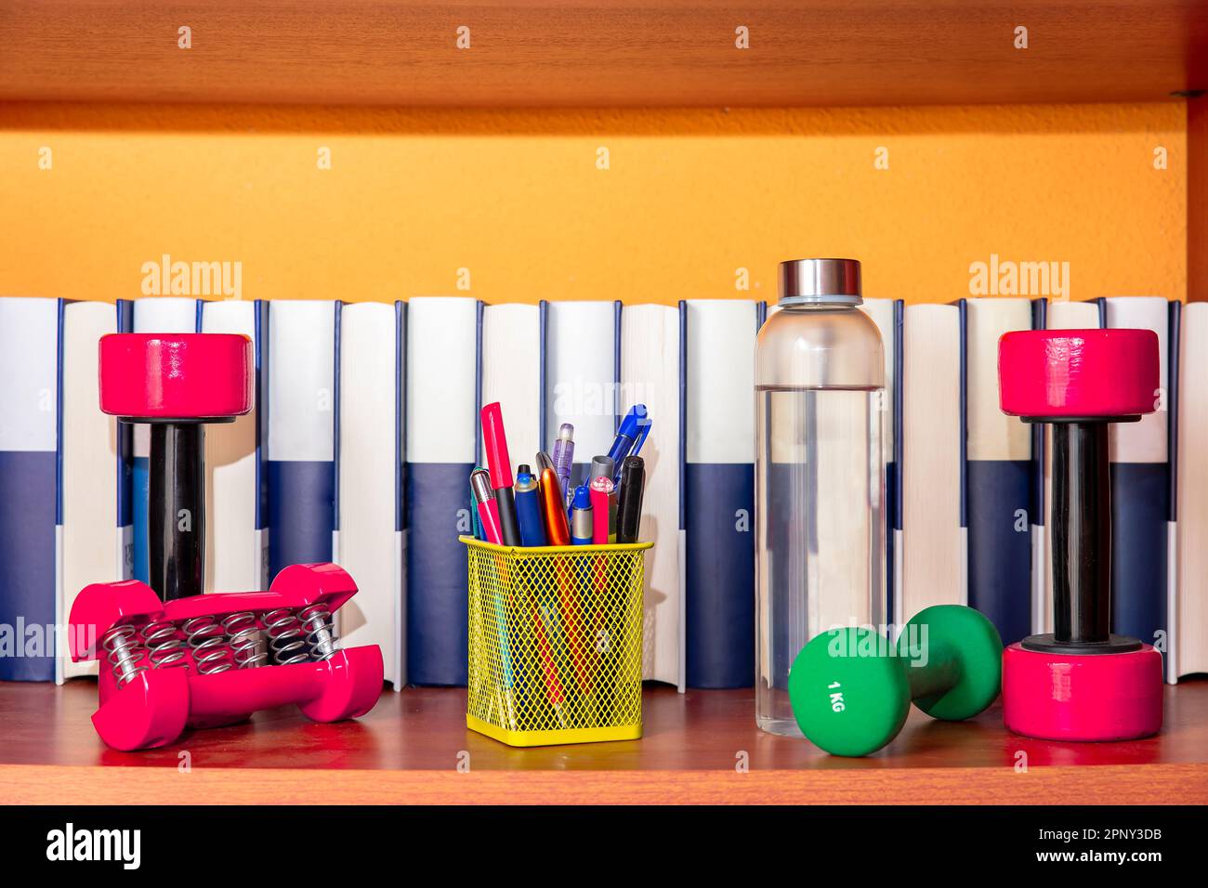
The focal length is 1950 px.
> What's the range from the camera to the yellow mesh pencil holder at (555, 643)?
That's 98.4 cm.
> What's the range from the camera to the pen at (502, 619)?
That's 99.0 cm.
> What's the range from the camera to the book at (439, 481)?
That's 109.2 cm.
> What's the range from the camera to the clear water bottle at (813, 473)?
That's 102.7 cm.
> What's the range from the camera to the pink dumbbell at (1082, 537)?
That's 97.4 cm.
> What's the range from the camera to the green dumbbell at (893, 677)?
That's 92.5 cm.
